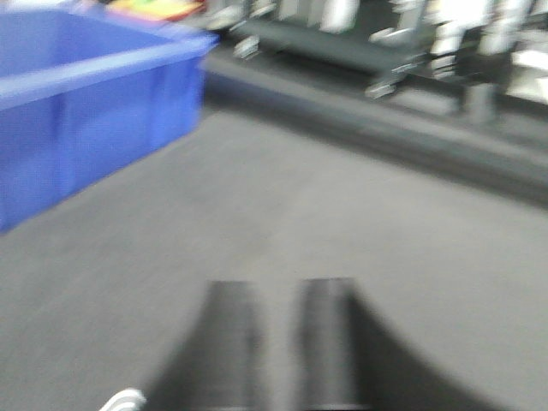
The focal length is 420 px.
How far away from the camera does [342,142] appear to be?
942mm

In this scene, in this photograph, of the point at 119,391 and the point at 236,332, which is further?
the point at 119,391

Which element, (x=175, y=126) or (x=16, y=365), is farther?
(x=175, y=126)

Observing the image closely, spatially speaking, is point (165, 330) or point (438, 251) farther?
point (438, 251)

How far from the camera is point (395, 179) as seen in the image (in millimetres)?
828

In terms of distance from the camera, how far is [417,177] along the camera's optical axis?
85.3cm

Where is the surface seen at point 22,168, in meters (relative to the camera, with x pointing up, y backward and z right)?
(0.027, -0.495, -0.290)

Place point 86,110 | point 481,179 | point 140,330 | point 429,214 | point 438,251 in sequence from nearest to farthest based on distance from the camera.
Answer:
point 140,330, point 86,110, point 438,251, point 429,214, point 481,179

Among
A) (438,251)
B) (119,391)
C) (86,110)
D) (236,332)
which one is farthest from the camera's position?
(438,251)

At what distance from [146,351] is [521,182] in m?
0.72

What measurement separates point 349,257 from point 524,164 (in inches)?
17.23

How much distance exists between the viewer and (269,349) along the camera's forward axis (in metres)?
0.40

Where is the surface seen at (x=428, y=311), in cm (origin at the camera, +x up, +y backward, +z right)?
(-14.4, -51.5, 18.7)

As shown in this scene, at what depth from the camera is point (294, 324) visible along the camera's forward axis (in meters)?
0.43

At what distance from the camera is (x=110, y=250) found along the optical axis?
0.52 metres

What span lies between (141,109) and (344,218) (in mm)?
361

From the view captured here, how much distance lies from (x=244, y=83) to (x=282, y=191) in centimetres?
36.4

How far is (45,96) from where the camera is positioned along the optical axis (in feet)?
1.59

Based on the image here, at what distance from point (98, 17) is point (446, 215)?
71.7cm

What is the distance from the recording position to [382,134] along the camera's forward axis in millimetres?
873

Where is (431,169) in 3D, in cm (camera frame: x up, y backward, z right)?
(4.6, -85.4, 31.8)

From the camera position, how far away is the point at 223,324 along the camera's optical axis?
85mm

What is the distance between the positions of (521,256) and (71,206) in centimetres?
66.3
